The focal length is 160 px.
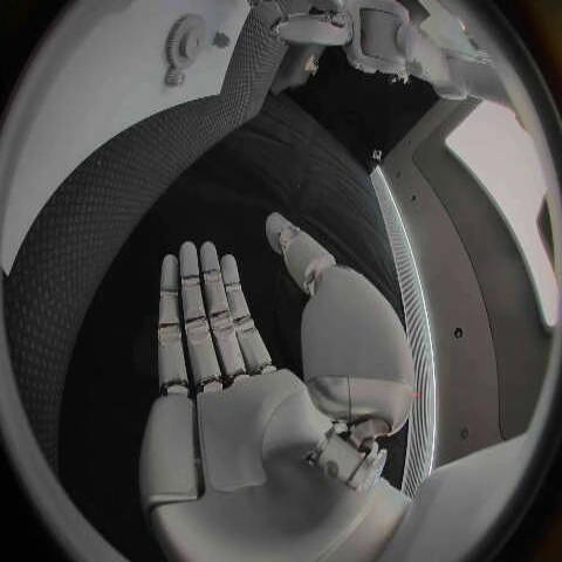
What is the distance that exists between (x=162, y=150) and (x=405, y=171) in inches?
116.34

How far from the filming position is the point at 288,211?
0.881 metres

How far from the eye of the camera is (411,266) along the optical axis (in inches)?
56.36

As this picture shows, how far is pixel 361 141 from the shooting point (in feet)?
6.983

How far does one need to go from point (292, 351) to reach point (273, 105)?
2252mm

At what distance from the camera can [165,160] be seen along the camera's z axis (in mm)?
201

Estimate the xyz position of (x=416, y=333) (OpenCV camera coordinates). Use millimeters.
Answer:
(1252, 369, 1064)

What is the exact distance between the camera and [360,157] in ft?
7.404

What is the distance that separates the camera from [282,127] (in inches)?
54.06

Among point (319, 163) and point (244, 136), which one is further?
point (319, 163)

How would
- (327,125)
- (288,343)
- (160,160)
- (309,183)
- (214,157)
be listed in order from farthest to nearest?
(327,125) → (309,183) → (214,157) → (288,343) → (160,160)

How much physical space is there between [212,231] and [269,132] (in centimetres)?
109.1

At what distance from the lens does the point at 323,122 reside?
2102 millimetres

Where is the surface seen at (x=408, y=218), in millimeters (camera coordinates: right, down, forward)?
(1799, -694, 1661)

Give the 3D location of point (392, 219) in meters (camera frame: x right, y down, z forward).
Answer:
(1.673, -0.717, 1.855)

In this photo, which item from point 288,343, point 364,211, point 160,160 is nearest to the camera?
point 160,160

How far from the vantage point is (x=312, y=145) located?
4.989ft

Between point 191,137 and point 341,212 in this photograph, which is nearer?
point 191,137

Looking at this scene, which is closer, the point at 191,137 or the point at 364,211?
the point at 191,137

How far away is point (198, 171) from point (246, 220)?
1.126 ft

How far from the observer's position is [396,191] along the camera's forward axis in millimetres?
1940

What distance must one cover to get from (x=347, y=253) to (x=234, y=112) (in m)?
0.923

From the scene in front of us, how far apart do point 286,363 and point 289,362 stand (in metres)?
0.017
